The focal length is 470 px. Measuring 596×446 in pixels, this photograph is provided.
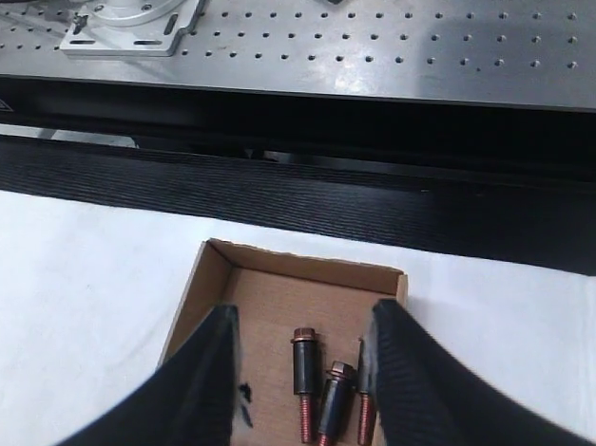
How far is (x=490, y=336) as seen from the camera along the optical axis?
0.32m

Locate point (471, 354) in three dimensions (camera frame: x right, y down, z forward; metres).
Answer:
(0.117, 0.089, 0.321)

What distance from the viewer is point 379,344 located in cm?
10.7

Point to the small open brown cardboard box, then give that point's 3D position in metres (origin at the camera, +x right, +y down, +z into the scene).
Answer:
[281,265], at (-0.012, 0.032, 0.356)

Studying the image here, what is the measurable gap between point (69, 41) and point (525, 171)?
431 millimetres

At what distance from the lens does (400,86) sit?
364 mm

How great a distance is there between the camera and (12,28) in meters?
0.48

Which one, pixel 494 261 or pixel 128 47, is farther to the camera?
pixel 128 47

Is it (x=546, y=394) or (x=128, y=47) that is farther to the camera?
(x=128, y=47)

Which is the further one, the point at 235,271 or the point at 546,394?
the point at 235,271

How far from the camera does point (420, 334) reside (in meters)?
0.10

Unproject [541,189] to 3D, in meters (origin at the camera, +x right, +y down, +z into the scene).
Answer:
(0.189, -0.026, 0.362)

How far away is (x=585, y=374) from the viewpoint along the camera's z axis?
0.30 meters

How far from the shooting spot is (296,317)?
14.28 inches

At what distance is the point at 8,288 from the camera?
1.369 feet

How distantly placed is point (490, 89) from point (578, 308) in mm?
166

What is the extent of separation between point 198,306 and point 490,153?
0.26 metres

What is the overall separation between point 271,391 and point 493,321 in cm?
16.4
